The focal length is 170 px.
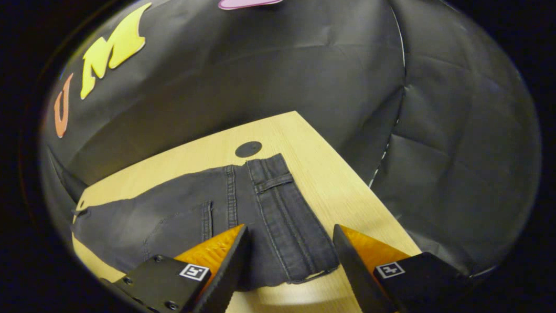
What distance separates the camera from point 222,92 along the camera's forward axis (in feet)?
1.218

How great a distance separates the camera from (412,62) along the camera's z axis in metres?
0.298

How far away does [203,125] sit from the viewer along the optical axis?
0.410 metres

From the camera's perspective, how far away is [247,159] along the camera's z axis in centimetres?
28.7

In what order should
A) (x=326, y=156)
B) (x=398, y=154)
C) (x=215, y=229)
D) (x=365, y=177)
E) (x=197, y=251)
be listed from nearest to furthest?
(x=197, y=251) → (x=215, y=229) → (x=326, y=156) → (x=398, y=154) → (x=365, y=177)

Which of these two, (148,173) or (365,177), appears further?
(365,177)

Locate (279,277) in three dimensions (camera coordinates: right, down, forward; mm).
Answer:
(-1, 126, 117)

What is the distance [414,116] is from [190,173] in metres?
0.624

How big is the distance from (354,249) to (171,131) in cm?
48.4

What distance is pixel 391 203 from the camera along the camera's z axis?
0.569 m

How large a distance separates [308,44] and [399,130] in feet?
1.368

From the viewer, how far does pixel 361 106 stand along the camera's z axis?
1.391ft

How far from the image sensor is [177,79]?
12.51 inches

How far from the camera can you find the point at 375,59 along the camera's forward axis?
334 mm

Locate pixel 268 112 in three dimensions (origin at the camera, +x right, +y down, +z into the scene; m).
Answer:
(-0.026, -0.132, 0.427)

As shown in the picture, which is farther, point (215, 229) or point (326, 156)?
point (326, 156)

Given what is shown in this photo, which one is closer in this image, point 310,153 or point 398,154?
point 310,153

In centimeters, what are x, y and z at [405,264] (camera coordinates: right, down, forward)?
(7.1, 6.9, 5.4)

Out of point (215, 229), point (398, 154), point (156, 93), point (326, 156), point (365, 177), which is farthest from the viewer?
point (365, 177)

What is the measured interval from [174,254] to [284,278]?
0.129 m

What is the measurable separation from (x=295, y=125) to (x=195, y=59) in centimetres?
30.8

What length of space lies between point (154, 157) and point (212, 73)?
1.036 feet

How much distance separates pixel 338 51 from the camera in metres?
0.334
